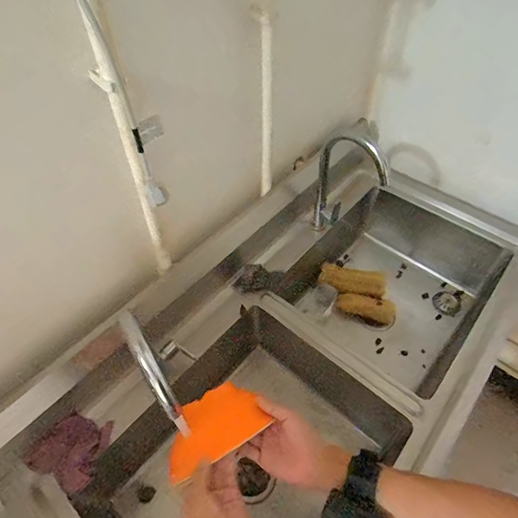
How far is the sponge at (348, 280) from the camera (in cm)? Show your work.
Endpoints: (319, 275), (386, 287)
Actual size ≈ 20.3 cm
Apparent size = √((386 - 319)² + (287 - 275)²) = 68 px
Focal length ≈ 360 px
Depth = focal length × actual size / apparent size = 360 × 20.3 / 68 = 107.5 cm
